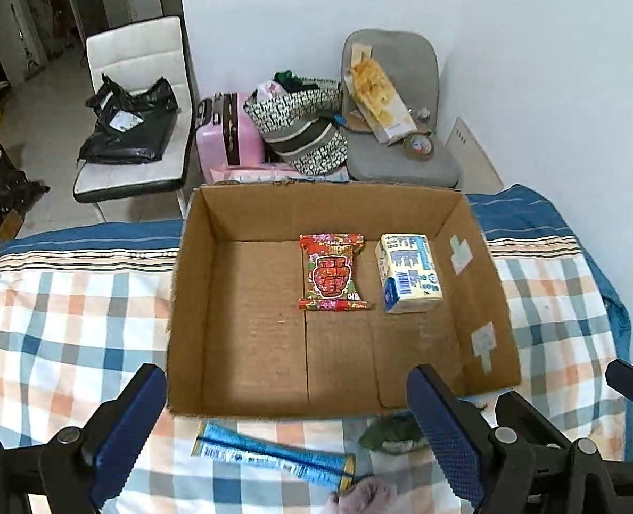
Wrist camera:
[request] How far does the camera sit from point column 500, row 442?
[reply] Depth: 0.07 m.
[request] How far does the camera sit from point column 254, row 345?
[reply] Depth: 0.38 m.
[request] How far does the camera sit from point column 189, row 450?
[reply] Depth: 0.30 m.
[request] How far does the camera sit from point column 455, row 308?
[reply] Depth: 0.41 m.
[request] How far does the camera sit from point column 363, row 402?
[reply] Depth: 0.36 m.
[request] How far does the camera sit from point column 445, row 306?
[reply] Depth: 0.42 m.
